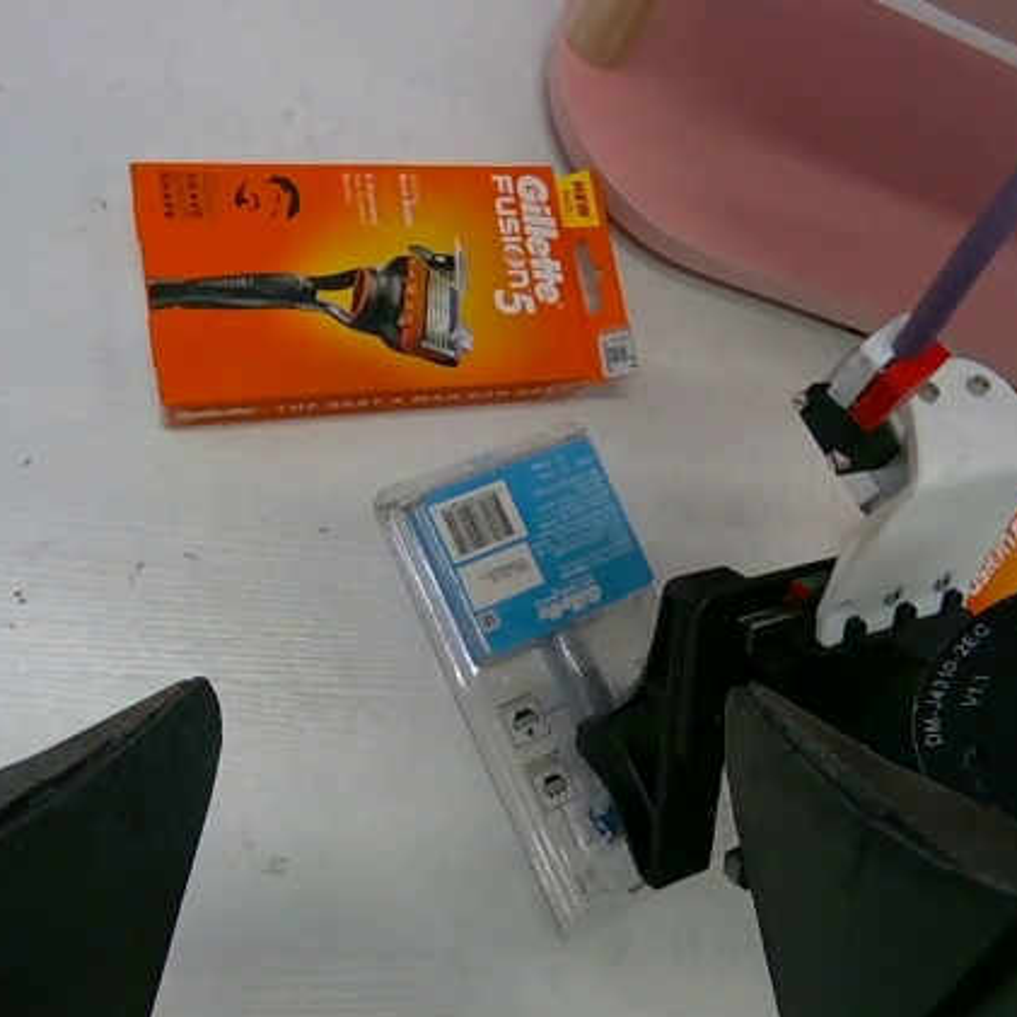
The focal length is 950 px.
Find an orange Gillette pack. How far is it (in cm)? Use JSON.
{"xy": [310, 288], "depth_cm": 36.8}
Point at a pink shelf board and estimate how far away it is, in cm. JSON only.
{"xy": [805, 150], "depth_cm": 45.1}
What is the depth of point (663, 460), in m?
0.43
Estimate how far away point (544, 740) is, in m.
0.39
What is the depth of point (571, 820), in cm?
38.5
